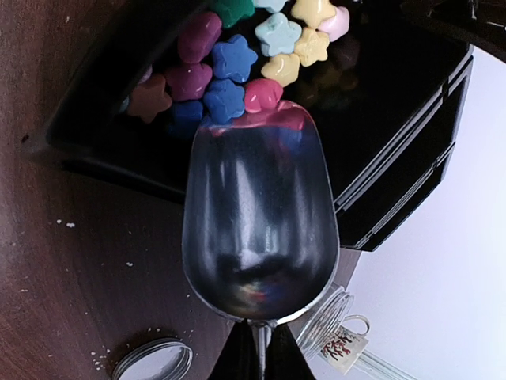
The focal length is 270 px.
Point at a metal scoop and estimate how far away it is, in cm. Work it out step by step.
Pixel: (257, 214)
Opposite edges: (182, 255), (337, 228)
Size in pixels = √((337 − 182)² + (255 − 228)²) = 157 px
Real size ≈ 5.8 cm
Distance = focal length × real size ÷ size in pixels = 270 × 5.8 ÷ 157 = 10.0 cm
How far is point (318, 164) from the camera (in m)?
0.11
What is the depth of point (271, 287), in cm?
9.0
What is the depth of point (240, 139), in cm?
11.9
